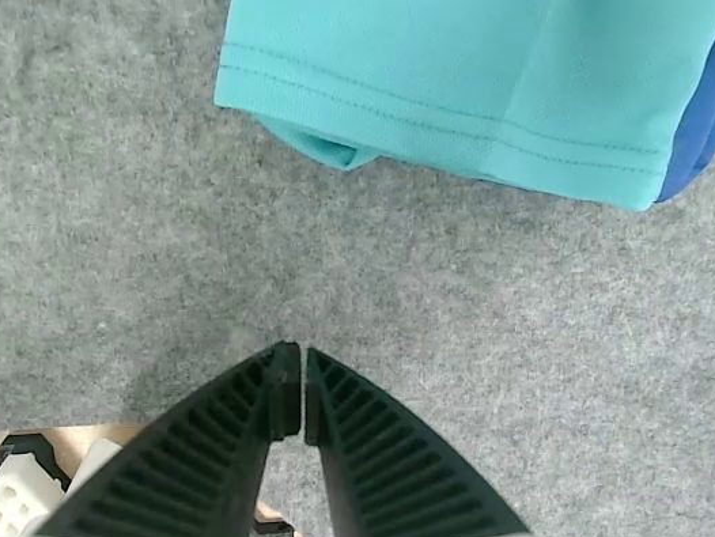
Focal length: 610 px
the spot at (465, 302) depth: 25.0 centimeters
further back: the spot at (256, 127) or the spot at (658, 347): the spot at (658, 347)
d(the spot at (465, 302), the spot at (490, 267)): 1.7 centimeters
lens-to-spot at (490, 267) distance: 24.7 centimeters
distance camera to the spot at (339, 162): 19.9 centimeters
depth of the spot at (283, 110): 17.4 centimeters
